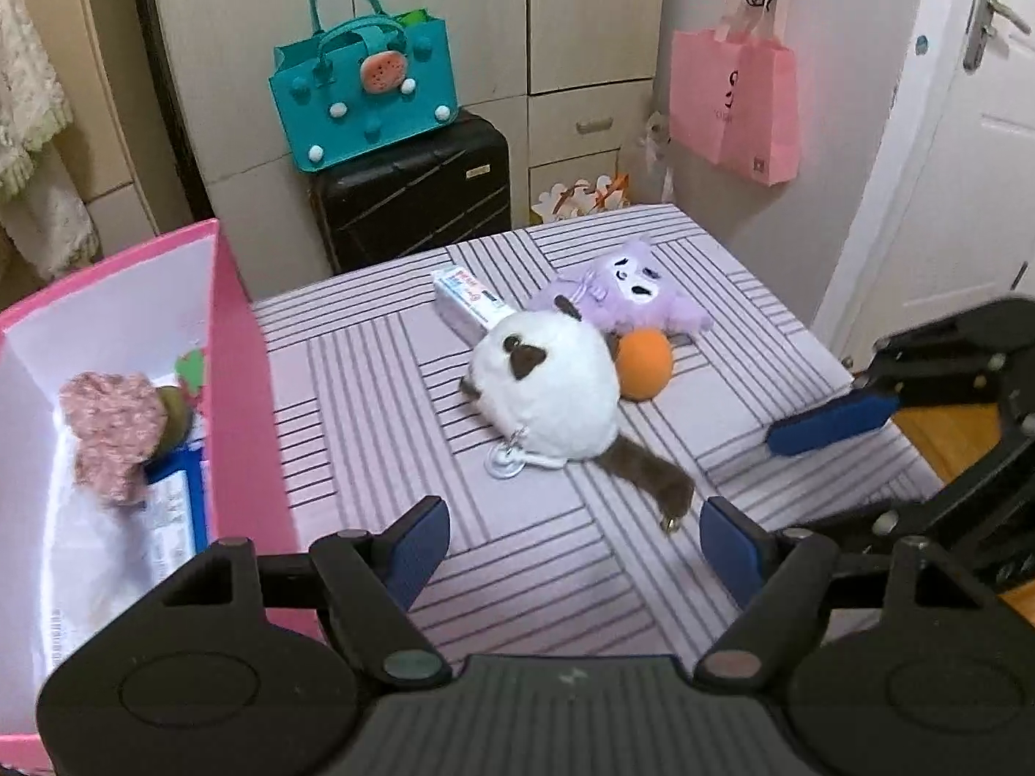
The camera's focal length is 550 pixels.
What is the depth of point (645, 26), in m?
1.08
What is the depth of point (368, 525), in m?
0.28
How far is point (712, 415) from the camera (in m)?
0.34
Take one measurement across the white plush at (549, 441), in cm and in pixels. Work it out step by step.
Actual size ~ 8.2 cm
Edge pixels: (495, 475), (620, 399)
Size in the image = sqrt((620 - 495)**2 + (475 - 399)**2) = 146 px
